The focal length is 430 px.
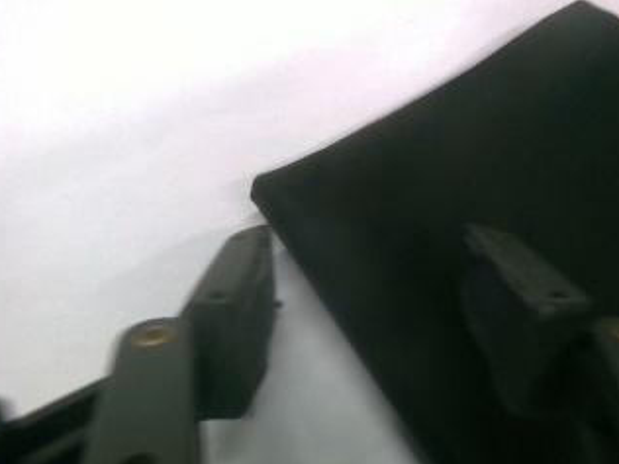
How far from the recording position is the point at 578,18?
6.50 inches

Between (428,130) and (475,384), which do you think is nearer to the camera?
(475,384)

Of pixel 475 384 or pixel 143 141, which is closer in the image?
pixel 475 384

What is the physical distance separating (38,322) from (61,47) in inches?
3.60

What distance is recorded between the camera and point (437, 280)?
0.096 m

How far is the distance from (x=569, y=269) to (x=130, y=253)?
112mm

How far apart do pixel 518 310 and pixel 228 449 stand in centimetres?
6.8

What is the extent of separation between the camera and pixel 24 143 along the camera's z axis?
0.411 ft

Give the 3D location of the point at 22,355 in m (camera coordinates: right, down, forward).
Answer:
(-0.067, 0.029, 0.101)

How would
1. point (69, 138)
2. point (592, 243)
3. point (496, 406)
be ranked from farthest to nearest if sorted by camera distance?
point (69, 138), point (592, 243), point (496, 406)

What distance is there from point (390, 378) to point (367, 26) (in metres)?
0.126

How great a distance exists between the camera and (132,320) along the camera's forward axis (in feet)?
0.346

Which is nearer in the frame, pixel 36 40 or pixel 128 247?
pixel 128 247

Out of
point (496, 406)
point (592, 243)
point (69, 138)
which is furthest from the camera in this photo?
point (69, 138)

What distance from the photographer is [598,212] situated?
0.113 meters

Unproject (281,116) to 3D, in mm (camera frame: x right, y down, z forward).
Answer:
(-9, -36, 135)

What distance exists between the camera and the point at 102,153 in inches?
4.94

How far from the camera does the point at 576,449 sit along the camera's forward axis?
8.2 centimetres

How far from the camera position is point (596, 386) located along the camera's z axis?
61mm

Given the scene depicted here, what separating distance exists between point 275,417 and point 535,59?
0.478 ft

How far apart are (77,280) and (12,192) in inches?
1.32

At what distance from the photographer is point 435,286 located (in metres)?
0.095

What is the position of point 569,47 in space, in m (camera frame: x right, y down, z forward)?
(0.098, -0.070, 0.155)
